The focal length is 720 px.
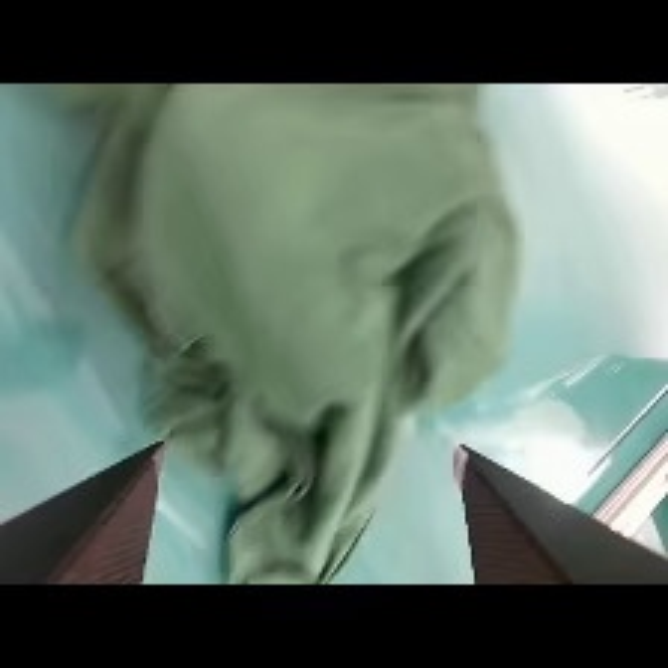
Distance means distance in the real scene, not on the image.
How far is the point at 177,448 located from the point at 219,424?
2.3 centimetres

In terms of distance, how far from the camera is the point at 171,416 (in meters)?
0.340

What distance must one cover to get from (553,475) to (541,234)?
16.4cm

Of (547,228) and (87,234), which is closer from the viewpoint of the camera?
(87,234)

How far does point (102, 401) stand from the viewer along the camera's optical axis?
0.329m

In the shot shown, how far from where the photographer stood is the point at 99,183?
314 mm

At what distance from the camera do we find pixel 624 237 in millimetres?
499

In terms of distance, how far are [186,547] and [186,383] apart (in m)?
0.083

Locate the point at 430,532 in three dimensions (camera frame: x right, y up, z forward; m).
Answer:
(0.073, -0.114, 0.435)

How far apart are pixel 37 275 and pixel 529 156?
301 millimetres

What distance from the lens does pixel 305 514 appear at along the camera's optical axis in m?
0.382

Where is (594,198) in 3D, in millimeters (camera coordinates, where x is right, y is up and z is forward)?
(190, 99, 479)

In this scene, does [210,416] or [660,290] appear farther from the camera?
[660,290]

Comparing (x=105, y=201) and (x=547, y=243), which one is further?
(x=547, y=243)

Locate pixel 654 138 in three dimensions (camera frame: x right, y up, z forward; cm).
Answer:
(24.1, 14.5, 50.3)

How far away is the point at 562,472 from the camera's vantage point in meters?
0.494

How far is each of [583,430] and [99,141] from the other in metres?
0.370

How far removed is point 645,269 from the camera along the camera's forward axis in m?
0.514

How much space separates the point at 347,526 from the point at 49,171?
0.239 meters

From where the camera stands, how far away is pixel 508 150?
0.438m

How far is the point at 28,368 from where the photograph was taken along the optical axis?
313 mm
